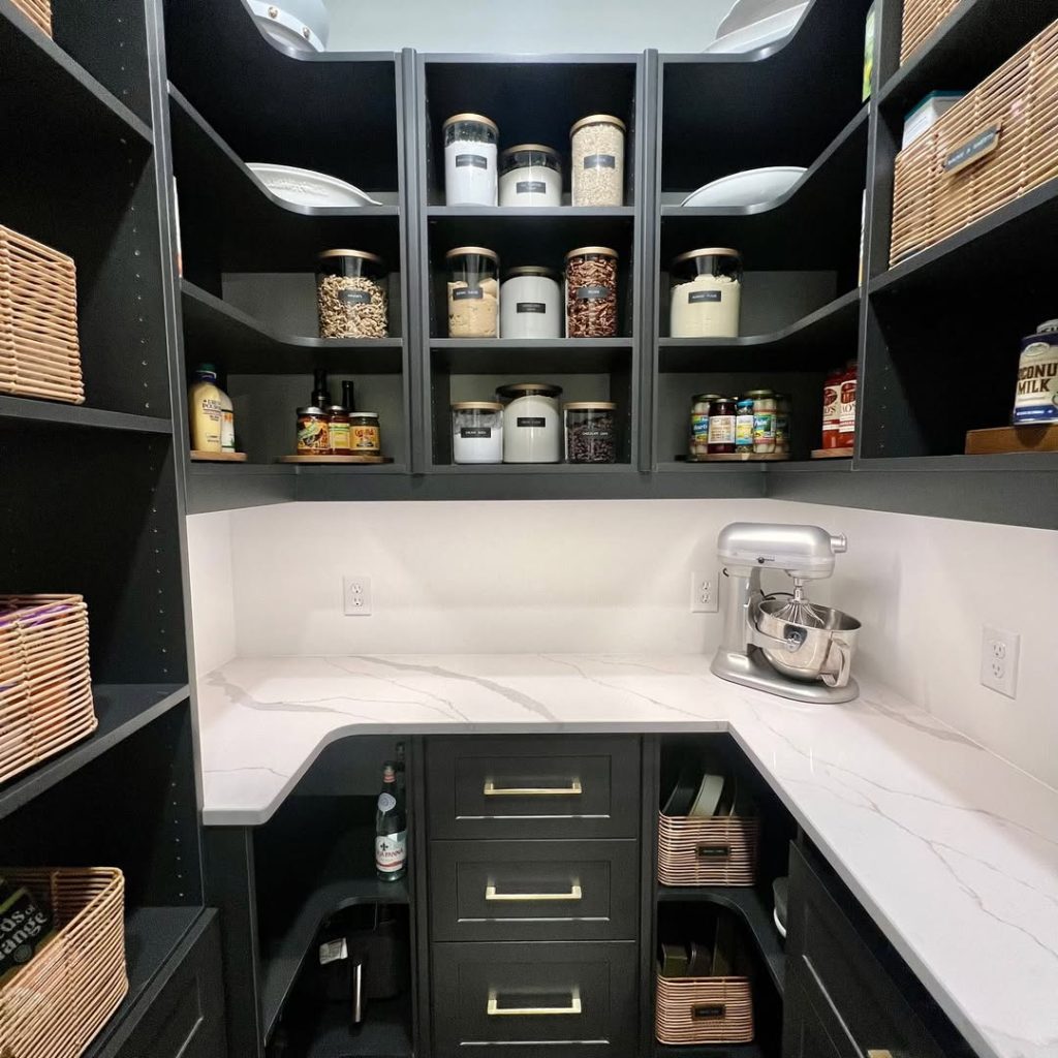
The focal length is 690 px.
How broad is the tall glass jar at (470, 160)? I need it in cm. 12 cm
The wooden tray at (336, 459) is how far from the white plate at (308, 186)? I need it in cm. 63 cm
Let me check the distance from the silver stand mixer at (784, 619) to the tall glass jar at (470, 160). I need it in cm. 131 cm
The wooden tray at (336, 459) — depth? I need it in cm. 169 cm
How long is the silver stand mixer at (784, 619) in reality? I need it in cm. 44 cm
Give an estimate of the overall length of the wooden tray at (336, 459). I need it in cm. 28 cm
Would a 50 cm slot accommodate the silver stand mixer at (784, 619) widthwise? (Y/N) Y
